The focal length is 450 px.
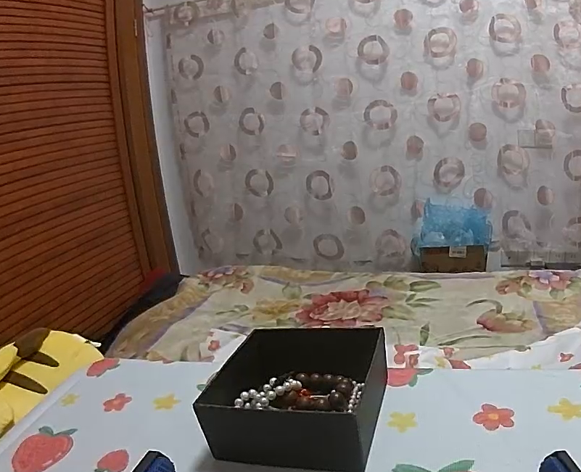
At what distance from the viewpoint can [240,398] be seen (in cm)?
36.4

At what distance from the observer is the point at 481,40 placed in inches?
72.25

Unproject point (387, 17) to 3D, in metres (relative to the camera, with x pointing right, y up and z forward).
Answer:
(0.418, 1.085, 1.954)

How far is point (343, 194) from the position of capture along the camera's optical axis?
222.3 cm

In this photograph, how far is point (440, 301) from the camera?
1.236 meters

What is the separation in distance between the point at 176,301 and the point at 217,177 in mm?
1149

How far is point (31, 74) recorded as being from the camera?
1.020 meters

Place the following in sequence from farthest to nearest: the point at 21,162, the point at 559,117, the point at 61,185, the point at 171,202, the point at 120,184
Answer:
the point at 171,202, the point at 559,117, the point at 120,184, the point at 61,185, the point at 21,162

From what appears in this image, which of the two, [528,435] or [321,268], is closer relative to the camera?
[528,435]

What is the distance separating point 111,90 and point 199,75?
3.387ft

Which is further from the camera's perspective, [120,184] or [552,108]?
[552,108]

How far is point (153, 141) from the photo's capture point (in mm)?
2400

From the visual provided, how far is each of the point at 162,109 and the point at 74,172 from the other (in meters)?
1.322

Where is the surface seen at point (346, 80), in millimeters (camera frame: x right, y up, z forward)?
(246, 768, 2091)

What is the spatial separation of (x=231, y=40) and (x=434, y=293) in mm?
1702

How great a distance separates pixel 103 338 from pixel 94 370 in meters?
0.750

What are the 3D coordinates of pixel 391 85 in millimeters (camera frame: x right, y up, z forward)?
(453, 737, 2033)

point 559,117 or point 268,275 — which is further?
point 559,117

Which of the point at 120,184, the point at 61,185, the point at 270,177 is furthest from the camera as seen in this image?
the point at 270,177

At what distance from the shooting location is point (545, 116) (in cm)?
179.8

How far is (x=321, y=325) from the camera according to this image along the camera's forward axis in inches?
48.09

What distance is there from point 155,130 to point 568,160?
7.036 ft

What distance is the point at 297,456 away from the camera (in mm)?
298
